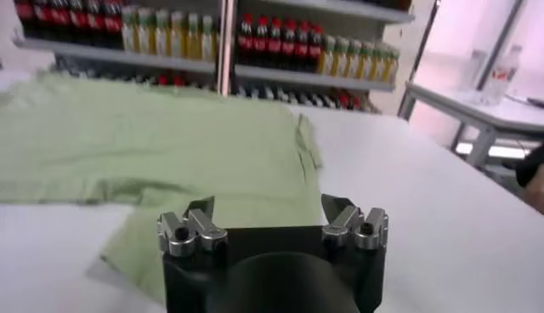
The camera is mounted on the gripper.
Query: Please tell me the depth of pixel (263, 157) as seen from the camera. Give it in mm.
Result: About 427 millimetres from the camera.
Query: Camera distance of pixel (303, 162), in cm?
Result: 43.0 centimetres.
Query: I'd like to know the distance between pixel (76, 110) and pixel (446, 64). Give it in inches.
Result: ~95.1 inches
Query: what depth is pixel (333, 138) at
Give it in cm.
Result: 53.6 centimetres or so.
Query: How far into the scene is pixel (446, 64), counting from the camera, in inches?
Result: The camera is 83.2 inches from pixel (446, 64).
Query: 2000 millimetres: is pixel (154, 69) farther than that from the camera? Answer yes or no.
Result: No.
